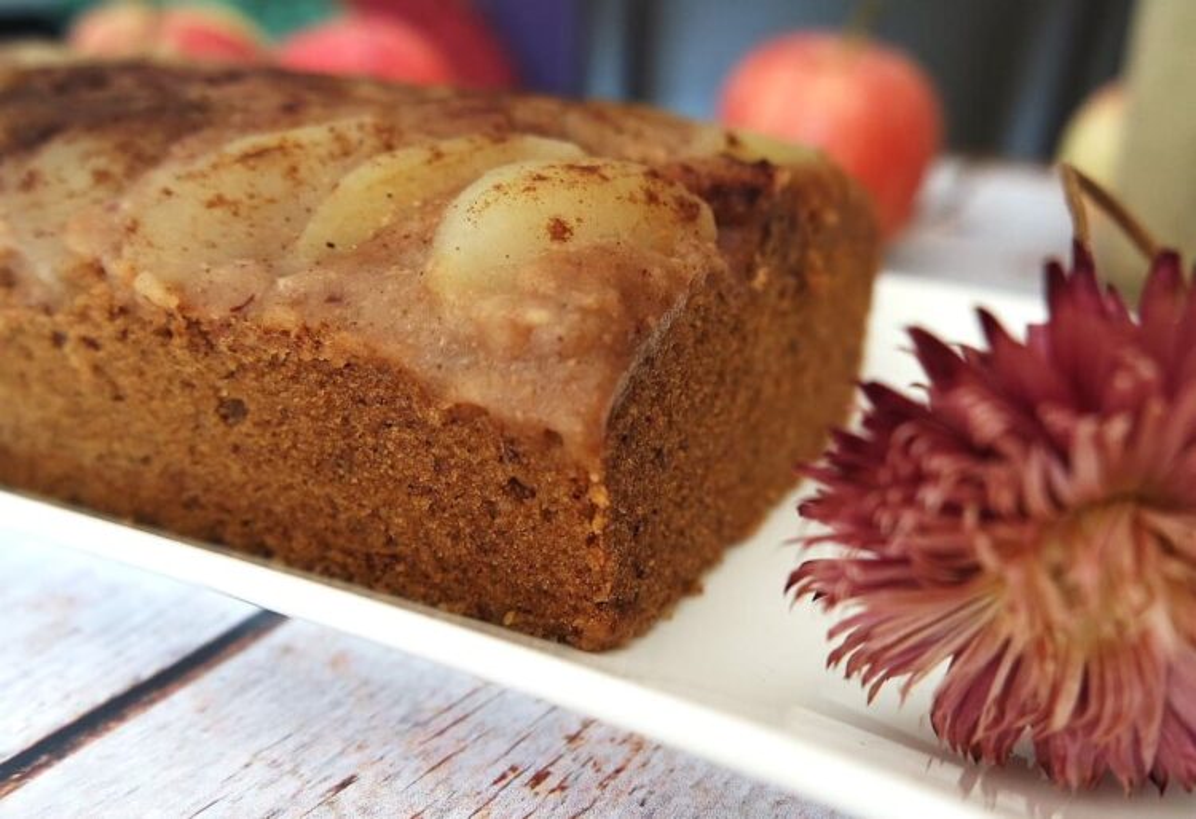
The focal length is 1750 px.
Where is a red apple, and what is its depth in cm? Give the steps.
Pixel: (844, 110)
Endpoints: (747, 56), (932, 158)
Size in the image = √((932 - 747)² + (158 - 56)²) = 211 px
Physical size ≈ 6.5 cm
Distance = focal length · physical size / size in the image = 1750 · 6.5 / 211 = 53.9 cm
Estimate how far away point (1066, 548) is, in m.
0.267
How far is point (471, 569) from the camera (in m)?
0.317
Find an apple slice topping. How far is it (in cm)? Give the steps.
Pixel: (410, 185)
Endpoints: (295, 246), (573, 144)
Size in the image = √((573 - 295)² + (246 - 144)²) = 296 px
Physical size ≈ 5.5 cm
Distance = focal length · physical size / size in the image = 1750 · 5.5 / 296 = 32.5 cm
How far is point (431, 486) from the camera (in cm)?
31.4
